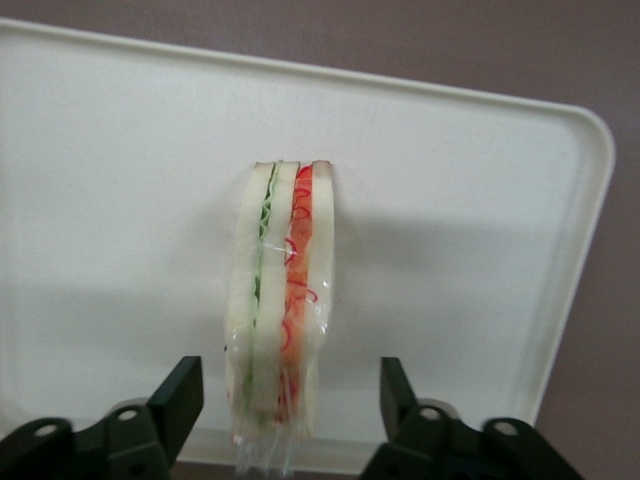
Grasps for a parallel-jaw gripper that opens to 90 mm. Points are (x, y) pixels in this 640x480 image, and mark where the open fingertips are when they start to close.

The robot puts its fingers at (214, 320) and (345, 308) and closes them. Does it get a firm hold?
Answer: Yes

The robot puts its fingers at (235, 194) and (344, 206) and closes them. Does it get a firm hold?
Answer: No

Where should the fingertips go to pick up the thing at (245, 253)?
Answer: [[206, 306], [351, 307]]

